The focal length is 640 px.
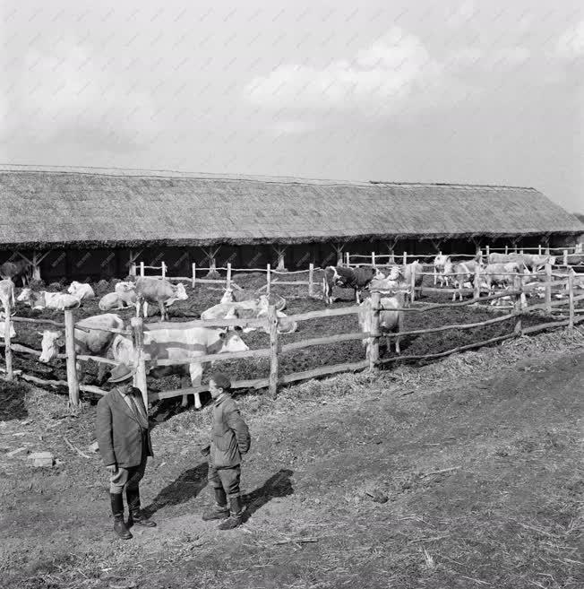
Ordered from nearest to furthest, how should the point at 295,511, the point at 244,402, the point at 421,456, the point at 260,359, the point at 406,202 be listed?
the point at 295,511 → the point at 421,456 → the point at 244,402 → the point at 260,359 → the point at 406,202

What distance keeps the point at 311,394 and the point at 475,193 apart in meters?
31.6

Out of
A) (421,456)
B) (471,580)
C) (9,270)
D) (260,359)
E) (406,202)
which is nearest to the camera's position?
(471,580)

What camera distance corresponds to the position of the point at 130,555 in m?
5.17

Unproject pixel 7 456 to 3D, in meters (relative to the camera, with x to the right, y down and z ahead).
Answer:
(-3.37, 1.92, 7.60)

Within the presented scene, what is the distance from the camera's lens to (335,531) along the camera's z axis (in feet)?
17.7

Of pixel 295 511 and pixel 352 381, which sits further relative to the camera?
pixel 352 381

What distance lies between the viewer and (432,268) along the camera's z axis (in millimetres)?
29406

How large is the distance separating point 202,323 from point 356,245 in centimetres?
2257

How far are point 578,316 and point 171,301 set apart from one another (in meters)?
10.8

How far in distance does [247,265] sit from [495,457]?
2189cm

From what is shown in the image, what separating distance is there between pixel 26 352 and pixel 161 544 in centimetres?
688

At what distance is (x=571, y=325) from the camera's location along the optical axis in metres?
13.6

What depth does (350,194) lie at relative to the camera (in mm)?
33250

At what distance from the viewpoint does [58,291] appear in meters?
22.2

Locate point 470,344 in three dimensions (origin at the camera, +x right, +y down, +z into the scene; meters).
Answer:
(3.24, 0.91, 11.63)

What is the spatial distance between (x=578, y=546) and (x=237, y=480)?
279cm

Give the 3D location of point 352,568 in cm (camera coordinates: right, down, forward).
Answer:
(45, 202, 473)

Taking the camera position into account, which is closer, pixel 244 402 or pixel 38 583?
pixel 38 583

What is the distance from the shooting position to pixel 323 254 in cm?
3016

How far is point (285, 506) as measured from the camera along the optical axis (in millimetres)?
6000

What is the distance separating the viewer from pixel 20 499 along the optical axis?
645cm

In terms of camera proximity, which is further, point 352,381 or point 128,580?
point 352,381
